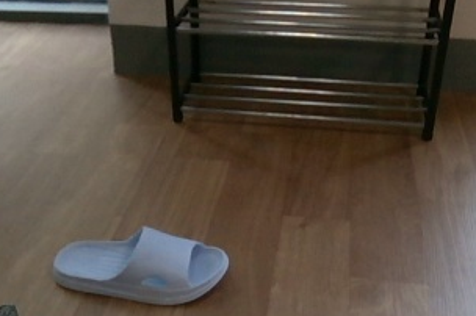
**Test: the pale blue rubber slide sandal at (154, 266) width greater than 5 centimetres? (Y/N)**
Y

**How long is the pale blue rubber slide sandal at (154, 266), as best you can tell? Use cm.**
23.3

